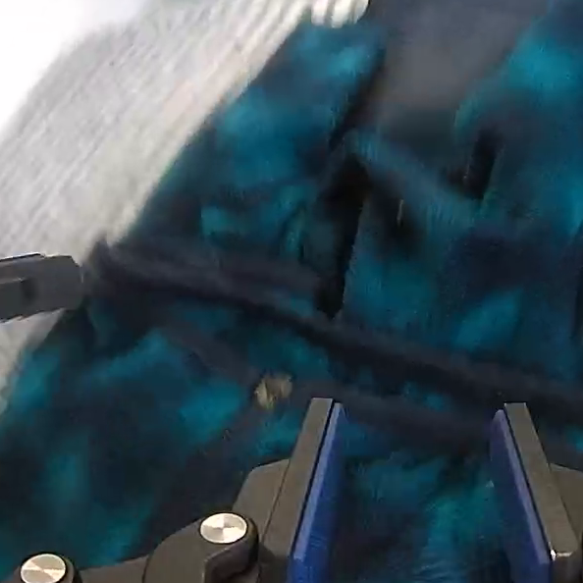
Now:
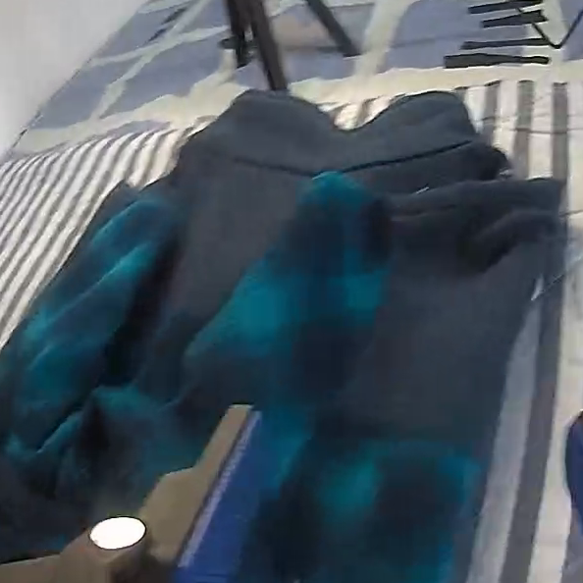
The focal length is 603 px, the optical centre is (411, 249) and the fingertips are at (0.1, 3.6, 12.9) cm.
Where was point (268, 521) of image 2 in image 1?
[570, 265]
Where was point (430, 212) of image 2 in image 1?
out of view
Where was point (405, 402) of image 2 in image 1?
out of view
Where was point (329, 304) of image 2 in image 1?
out of view
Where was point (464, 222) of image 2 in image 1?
out of view
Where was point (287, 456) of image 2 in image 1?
[581, 202]
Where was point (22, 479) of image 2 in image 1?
[228, 252]
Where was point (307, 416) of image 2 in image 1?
out of view
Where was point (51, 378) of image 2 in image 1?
[266, 158]
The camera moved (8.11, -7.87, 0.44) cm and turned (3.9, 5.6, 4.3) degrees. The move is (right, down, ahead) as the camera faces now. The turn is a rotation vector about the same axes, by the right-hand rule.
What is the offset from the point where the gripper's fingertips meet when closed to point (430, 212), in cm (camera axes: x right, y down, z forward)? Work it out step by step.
Match in image 1: out of view, so can't triangulate
Depth by eye ≈ 27.8 cm
Right of the camera = (x - centre x) * depth / focal length = (430 - 411) * 27.8 / 603 = 0.9 cm
Down from the camera = (y - centre y) * depth / focal length = (212 - 249) * 27.8 / 603 = -1.7 cm
From the fingertips = (right, down, depth) - fingertips = (0.9, -1.7, 27.8) - (0.1, 3.6, 12.9) = (0.8, -5.3, 14.9) cm
Would closing now pinch that exact spot? no
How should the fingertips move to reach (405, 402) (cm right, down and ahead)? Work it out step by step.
Match in image 1: out of view, so can't triangulate
Depth by eye ≈ 22.0 cm
Right of the camera = (x - centre x) * depth / focal length = (405 - 411) * 22.0 / 603 = -0.2 cm
Down from the camera = (y - centre y) * depth / focal length = (402 - 249) * 22.0 / 603 = 5.6 cm
From the fingertips = (right, down, depth) - fingertips = (-0.2, 5.6, 22.0) - (0.1, 3.6, 12.9) = (-0.3, 2.0, 9.1) cm
Would closing now pinch that exact spot? no
